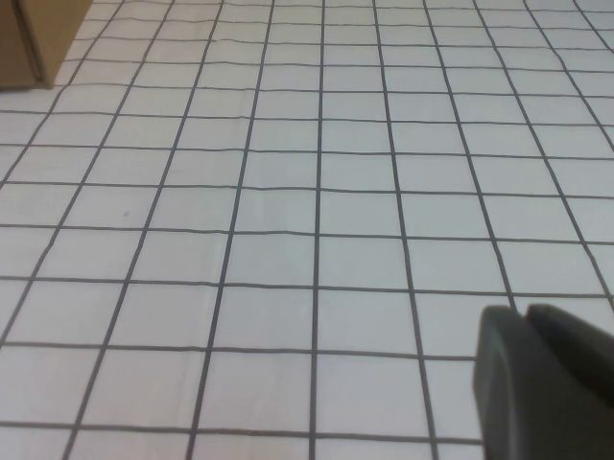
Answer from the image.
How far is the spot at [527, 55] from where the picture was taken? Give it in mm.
approximately 473 mm
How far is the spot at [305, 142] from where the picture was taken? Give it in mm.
approximately 385 mm
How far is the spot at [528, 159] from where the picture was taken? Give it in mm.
approximately 369 mm
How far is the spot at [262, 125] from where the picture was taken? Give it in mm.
approximately 400 mm
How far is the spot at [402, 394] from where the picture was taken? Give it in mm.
approximately 247 mm
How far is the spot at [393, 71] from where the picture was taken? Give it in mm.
approximately 456 mm
